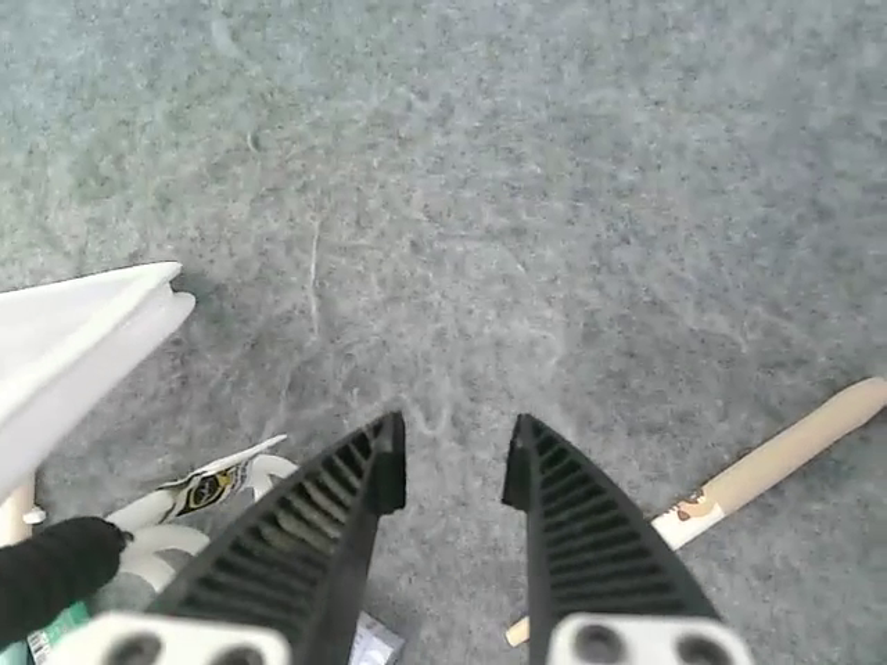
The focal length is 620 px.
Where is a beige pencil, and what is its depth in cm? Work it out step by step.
Location: (776, 466)
Edges: (763, 443), (785, 476)
Size in pixels = sqrt((785 - 763)^2 + (476 - 443)^2) = 40 px
Physical size ≈ 1.2 cm
Distance = focal length * physical size / size in pixels = 620 * 1.2 / 40 = 18.6 cm
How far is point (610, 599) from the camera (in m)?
0.084
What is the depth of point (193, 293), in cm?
26.5
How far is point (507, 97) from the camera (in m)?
0.255
